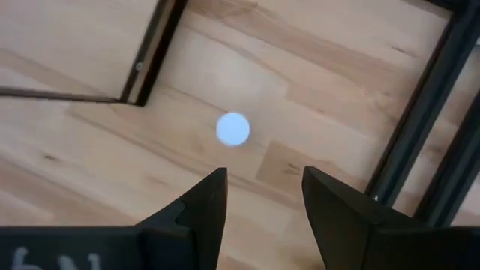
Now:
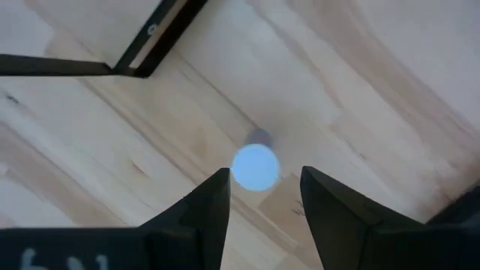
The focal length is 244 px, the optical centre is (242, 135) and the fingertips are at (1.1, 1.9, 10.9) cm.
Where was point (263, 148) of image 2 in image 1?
[237, 116]
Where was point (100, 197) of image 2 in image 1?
[129, 213]
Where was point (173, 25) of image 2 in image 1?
[152, 62]
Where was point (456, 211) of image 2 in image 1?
[403, 126]
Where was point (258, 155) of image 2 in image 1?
[235, 121]
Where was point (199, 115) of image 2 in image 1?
[189, 121]
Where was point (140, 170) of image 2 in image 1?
[157, 180]
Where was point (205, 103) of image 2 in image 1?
[191, 110]
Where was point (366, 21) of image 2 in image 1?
[285, 19]
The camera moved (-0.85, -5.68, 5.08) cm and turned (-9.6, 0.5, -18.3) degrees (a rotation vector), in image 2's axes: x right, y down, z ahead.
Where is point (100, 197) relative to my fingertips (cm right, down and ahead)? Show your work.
In image 1: (129, 213)
Lens distortion: small
With the camera's turn undone = (129, 213) rotated by (9.6, -0.5, 18.3) degrees = (117, 132)
Shift in y = 132 - 197 = -65 px
Pixels from centre = 132 - 135 = -3 px
Depth = (focal length · move down - pixels from centre · move ahead) / shift = (244 · (-5.68) - (-3) · 5.08) / (-65) = (-1385.92 - (-15.24)) / (-65) = -1370.68 / (-65) = 21.1 cm
Right of the camera = (x - centre x) · depth / focal length = (100 - 242) · 21.1 / 244 = -12.3 cm
Down from the camera = (y - centre y) · depth / focal length = (197 - 135) · 21.1 / 244 = 5.4 cm
From the fingertips = (right, down, depth) - fingertips = (-12.3, 5.4, 21.1) - (1.1, 1.9, 10.9) = (-13.4, 3.5, 10.2) cm
Would the fingertips close on that exact spot? no
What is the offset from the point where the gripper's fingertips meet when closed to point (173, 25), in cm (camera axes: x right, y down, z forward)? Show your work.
In image 1: (152, 62)
Lens distortion: small
With the camera's turn undone = (152, 62) rotated by (9.6, -0.5, 18.3) degrees = (179, -13)
Shift in y = -13 - 25 = -38 px
Pixels from centre = -13 - 135 = -148 px
Depth = (focal length · move down - pixels from centre · move ahead) / shift = (244 · (-5.68) - (-148) · 5.08) / (-38) = (-1385.92 - (-751.84)) / (-38) = -634.08 / (-38) = 16.7 cm
Right of the camera = (x - centre x) · depth / focal length = (173 - 242) · 16.7 / 244 = -4.7 cm
Down from the camera = (y - centre y) · depth / focal length = (25 - 135) · 16.7 / 244 = -7.5 cm
From the fingertips = (right, down, depth) - fingertips = (-4.7, -7.5, 16.7) - (1.1, 1.9, 10.9) = (-5.8, -9.4, 5.8) cm
Would the fingertips close on that exact spot? no
